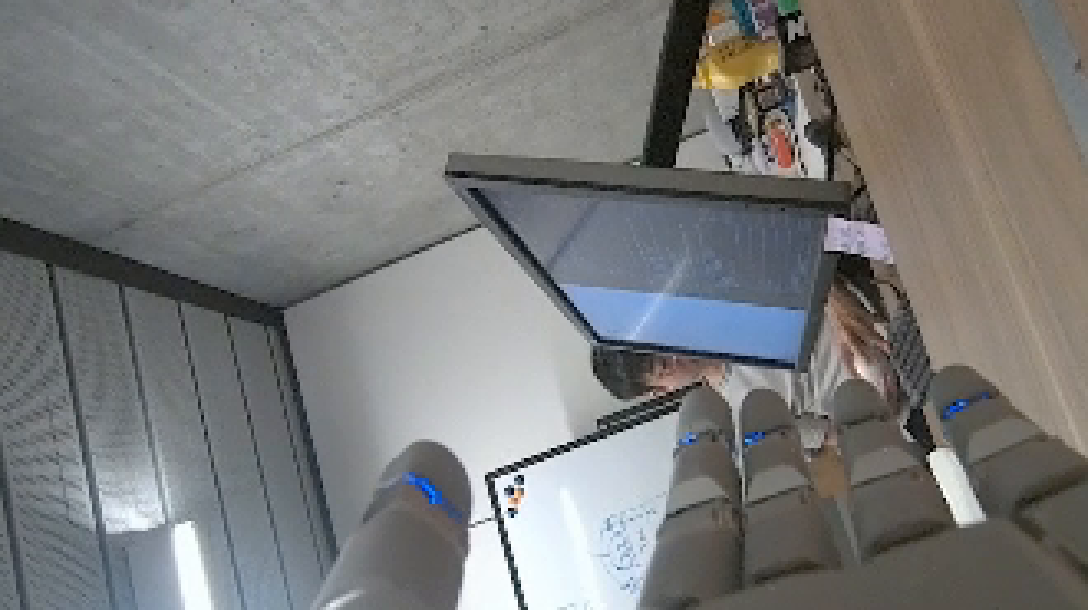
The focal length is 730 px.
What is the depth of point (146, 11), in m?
1.280
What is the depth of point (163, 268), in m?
2.138
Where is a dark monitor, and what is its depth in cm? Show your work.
Pixel: (677, 258)
Opposite edges: (509, 248), (827, 277)
Span in the image = √((827 − 509)² + (277 − 248)²) = 319 px
Real span ≈ 35.9 cm
Distance = focal length × real span ÷ span in the image = 730 × 35.9 ÷ 319 = 82.2 cm
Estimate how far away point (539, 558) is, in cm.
208.5
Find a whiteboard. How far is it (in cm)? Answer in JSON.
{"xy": [581, 496], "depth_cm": 208.4}
